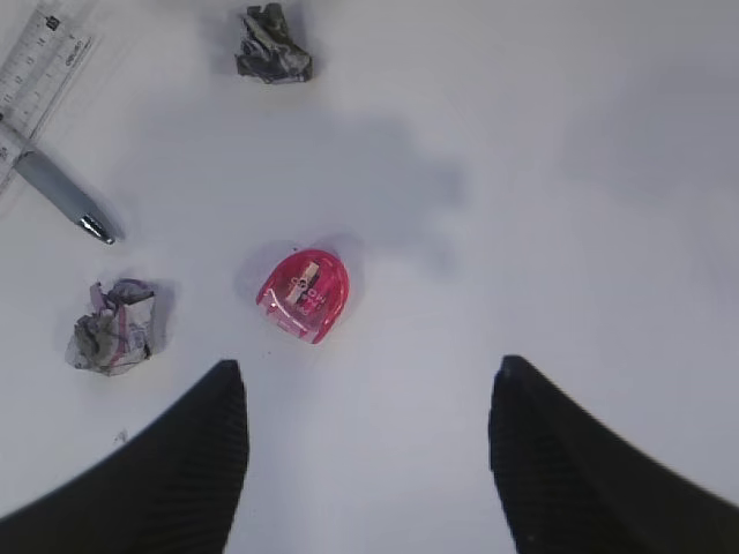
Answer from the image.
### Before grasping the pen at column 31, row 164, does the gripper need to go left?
Yes.

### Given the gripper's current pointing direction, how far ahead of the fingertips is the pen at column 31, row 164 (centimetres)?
Around 16.1cm to go.

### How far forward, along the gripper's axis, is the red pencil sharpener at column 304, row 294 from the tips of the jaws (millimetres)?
128mm.

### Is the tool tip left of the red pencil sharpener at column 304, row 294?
No.

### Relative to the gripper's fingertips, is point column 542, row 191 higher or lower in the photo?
Point column 542, row 191 is higher in the photo.

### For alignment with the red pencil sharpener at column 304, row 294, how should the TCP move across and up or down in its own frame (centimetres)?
It's 2.6cm left and 5.0cm down.

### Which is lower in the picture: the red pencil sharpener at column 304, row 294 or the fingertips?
The fingertips are lower in the picture.

